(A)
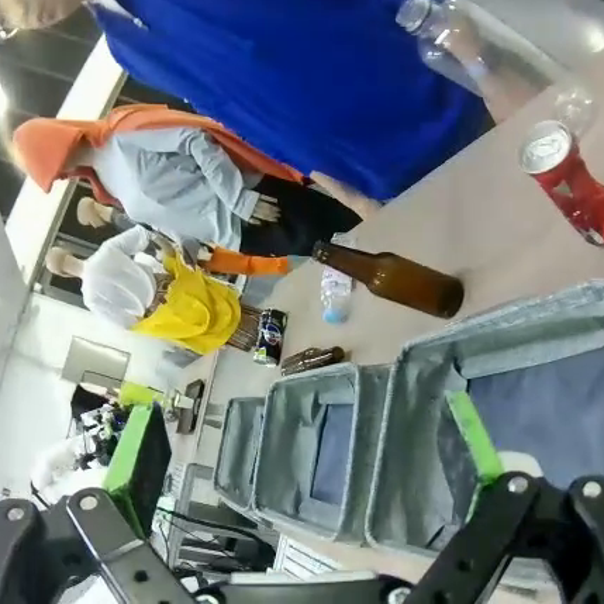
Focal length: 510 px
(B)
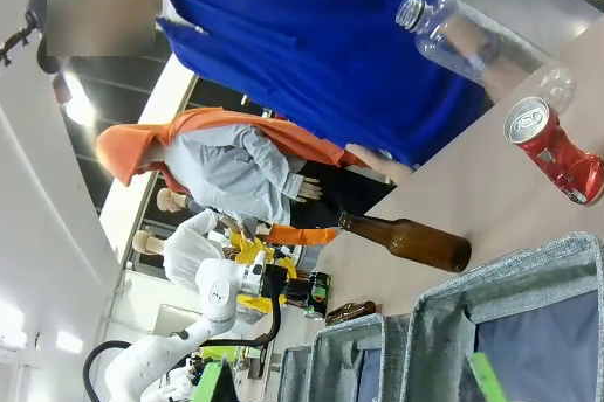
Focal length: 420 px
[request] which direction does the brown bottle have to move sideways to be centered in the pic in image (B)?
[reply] left
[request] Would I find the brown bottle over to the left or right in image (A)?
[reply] right
